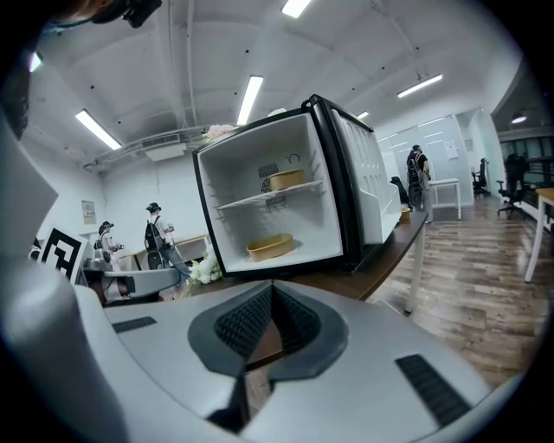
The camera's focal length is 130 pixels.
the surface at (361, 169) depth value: 35 centimeters
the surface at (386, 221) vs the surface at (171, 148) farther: The surface at (171, 148)
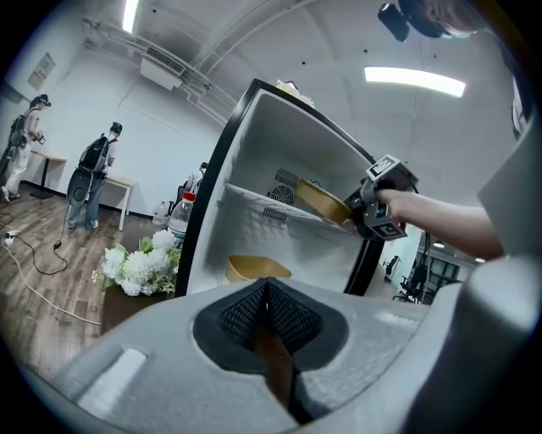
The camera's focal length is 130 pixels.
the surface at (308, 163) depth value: 41 centimeters
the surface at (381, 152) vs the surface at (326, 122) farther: The surface at (381, 152)
